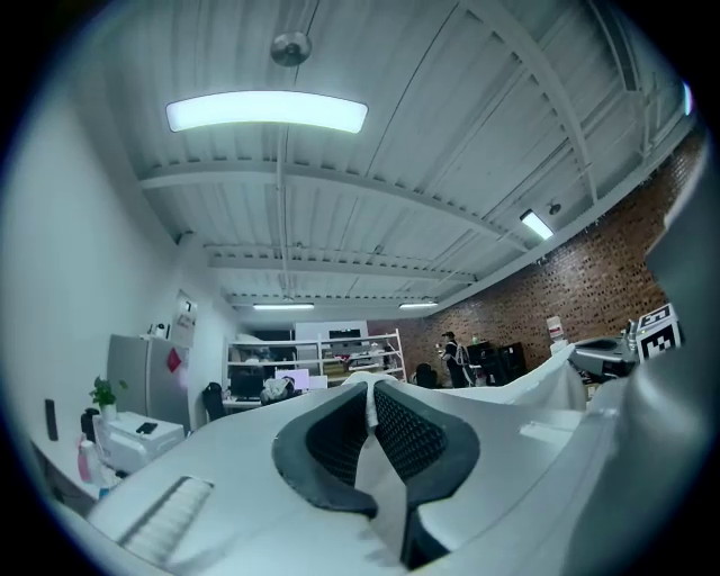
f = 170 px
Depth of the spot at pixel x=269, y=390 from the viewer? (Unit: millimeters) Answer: ~1557 millimeters
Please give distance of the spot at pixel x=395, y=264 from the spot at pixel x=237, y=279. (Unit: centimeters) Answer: ~289.2 centimeters
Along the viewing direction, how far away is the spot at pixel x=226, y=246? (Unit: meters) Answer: ~1.877 meters
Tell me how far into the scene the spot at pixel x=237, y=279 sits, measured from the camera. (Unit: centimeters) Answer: ~268.6 centimeters
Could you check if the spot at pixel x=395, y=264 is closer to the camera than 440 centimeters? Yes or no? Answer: Yes
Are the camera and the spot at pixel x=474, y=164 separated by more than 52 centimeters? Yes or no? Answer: Yes
